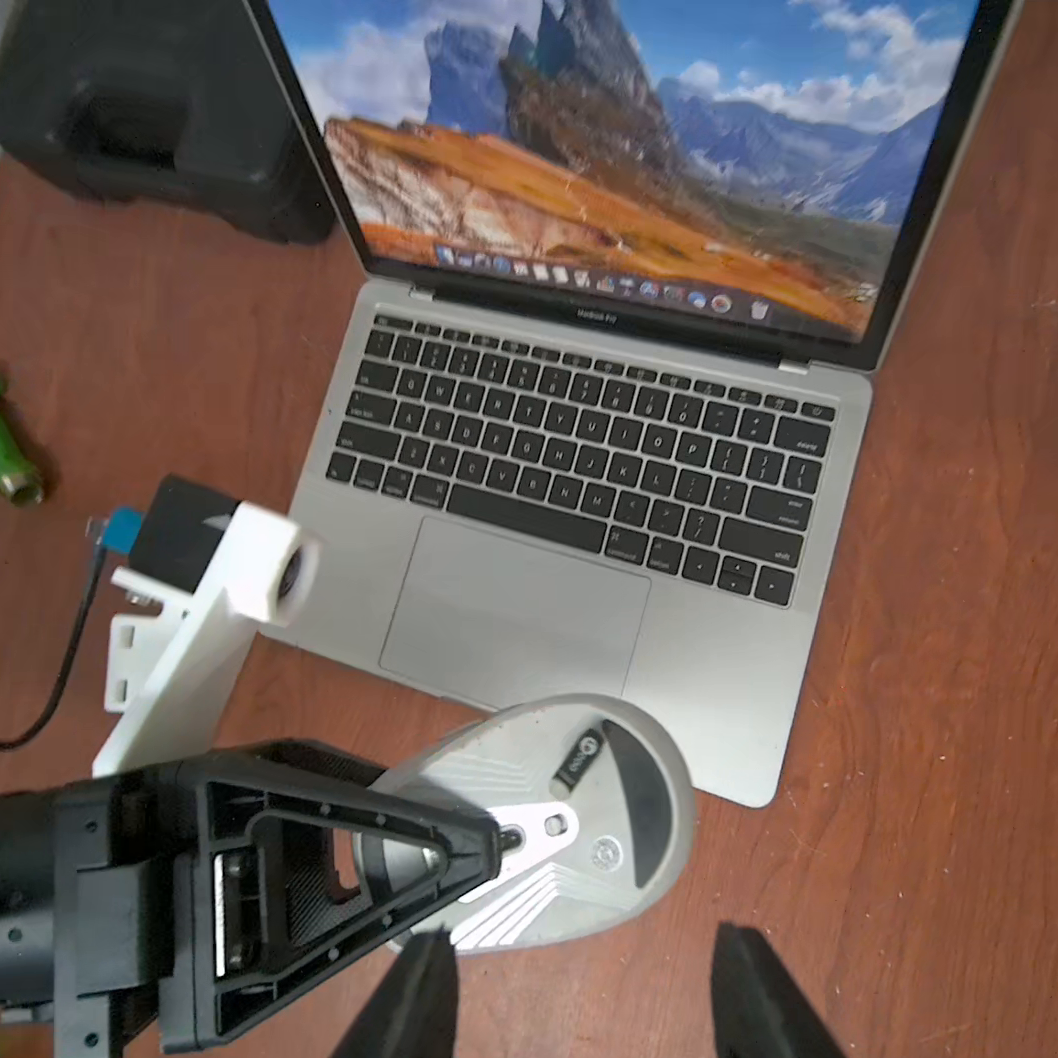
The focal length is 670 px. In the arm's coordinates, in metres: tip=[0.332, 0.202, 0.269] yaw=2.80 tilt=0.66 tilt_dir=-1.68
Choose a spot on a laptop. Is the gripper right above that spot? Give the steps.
Laptop: at (637, 189)
Going straight down, the gripper lands at: (649, 850)
Error right in the image ≈ -0.009 m
Error up in the image ≈ 0.247 m
Image right, in the arm's axes = (cos(yaw), sin(yaw)) = (cos(2.80), sin(2.80)) = (-0.942, 0.335)
Image up, in the arm's axes = (-sin(yaw), cos(yaw)) = (-0.335, -0.942)
Move = error right × image right + error up × image up = -0.009 × (-0.942, 0.335) + 0.247 × (-0.335, -0.942) = (-0.074, -0.236) m
New position = tip + move = (0.332, 0.202) + (-0.074, -0.236) = (0.258, -0.034) m
Length of the move = √((-0.074)² + (-0.236)²) = 0.247 m
Lined up (within 0.02 m)? 0.247 ≥ 0.02, so no
